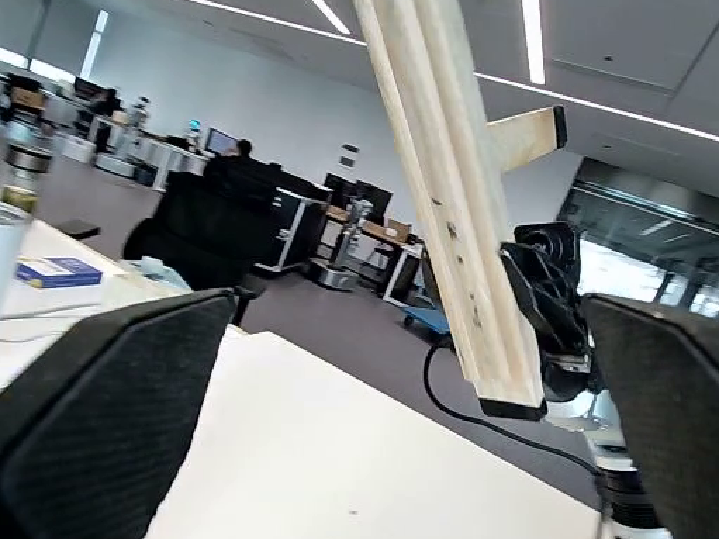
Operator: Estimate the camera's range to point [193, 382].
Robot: 0.083 m.
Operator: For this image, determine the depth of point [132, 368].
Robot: 0.066 m.
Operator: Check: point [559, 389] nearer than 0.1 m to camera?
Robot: No.
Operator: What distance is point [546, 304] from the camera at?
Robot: 0.252 m.
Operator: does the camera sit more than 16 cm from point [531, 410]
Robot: Yes.
